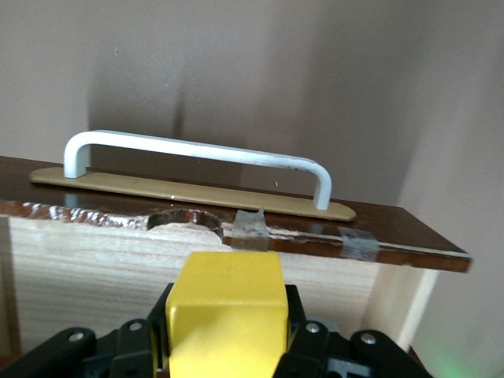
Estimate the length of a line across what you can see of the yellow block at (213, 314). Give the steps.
True size ≈ 5.2 cm
Opposite edges: (165, 314), (288, 314)
Apparent size = 288 − 165 = 123 px
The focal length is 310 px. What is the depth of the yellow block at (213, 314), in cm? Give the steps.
Depth = focal length × true size / apparent size = 310 × 5.2 / 123 = 13.1 cm
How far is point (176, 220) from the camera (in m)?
0.177
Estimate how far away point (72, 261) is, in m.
0.243
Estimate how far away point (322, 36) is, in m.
0.303
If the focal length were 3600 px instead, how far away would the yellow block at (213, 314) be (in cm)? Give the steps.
Depth = focal length × true size / apparent size = 3600 × 5.2 / 123 = 152.2 cm
